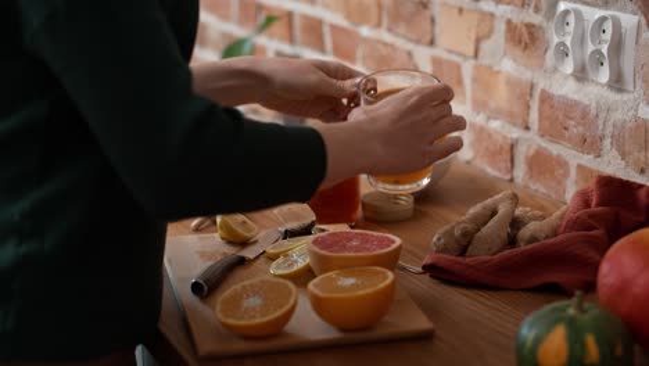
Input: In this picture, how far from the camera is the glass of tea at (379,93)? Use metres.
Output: 1.64
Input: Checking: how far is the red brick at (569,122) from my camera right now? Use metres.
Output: 1.83
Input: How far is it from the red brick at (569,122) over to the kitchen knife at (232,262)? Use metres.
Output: 0.44
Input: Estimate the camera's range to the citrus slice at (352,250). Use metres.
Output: 1.59
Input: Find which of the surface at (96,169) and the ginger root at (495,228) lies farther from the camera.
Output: ginger root at (495,228)
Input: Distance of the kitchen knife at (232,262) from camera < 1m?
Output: no
